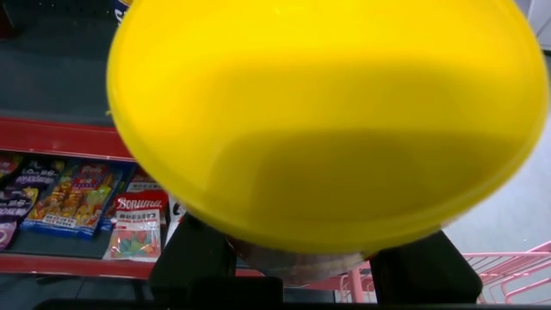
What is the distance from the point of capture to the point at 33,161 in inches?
30.57

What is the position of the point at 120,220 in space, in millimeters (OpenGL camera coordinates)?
(-363, -158, -678)

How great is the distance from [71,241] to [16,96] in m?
0.43

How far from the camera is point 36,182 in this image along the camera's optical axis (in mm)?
729

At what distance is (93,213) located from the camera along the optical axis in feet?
2.23

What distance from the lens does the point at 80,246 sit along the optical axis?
65.1cm

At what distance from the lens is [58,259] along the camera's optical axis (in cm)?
63.6

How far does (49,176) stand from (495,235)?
1.63m

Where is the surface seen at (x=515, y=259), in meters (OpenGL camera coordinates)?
(0.459, -0.200, -0.541)

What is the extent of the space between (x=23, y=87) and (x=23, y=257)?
1.531 ft

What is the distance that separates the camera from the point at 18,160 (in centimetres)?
77.2

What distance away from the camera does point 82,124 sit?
0.33 m

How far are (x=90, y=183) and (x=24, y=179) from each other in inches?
7.15

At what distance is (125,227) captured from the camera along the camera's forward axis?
0.67 metres

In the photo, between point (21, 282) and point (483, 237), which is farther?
point (483, 237)

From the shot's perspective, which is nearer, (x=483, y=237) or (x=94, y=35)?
(x=94, y=35)

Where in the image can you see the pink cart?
(516, 275)

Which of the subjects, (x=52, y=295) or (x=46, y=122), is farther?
(x=52, y=295)
